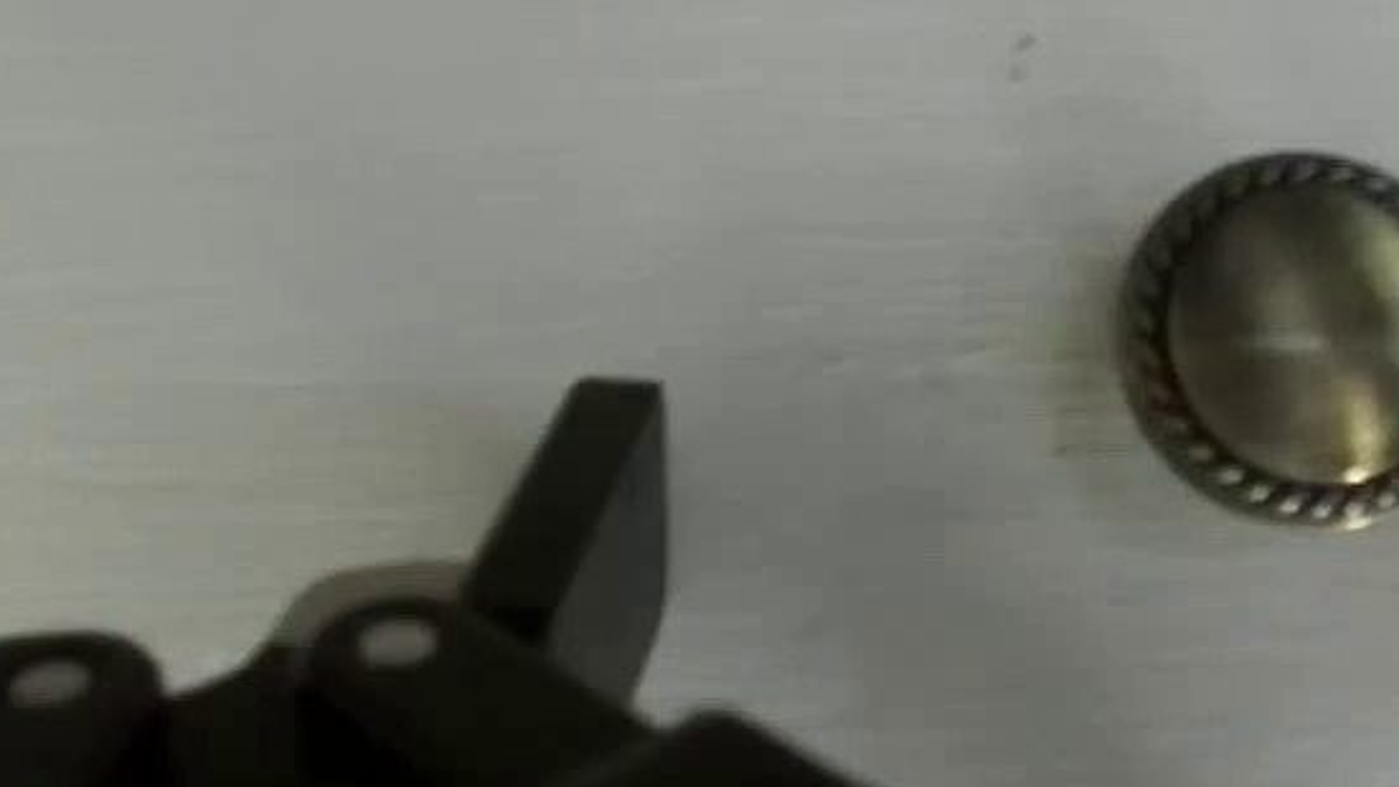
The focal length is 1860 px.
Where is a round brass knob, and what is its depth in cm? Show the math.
Location: (1308, 341)
Endpoints: (1303, 153), (1303, 526)
Size in pixels = 526 - 153 = 373 px
Actual size ≈ 3.1 cm
Depth = focal length * actual size / size in pixels = 1860 * 3.1 / 373 = 15.5 cm
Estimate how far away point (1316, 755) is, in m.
0.158
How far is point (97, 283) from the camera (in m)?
0.161
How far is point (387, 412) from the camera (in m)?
0.160
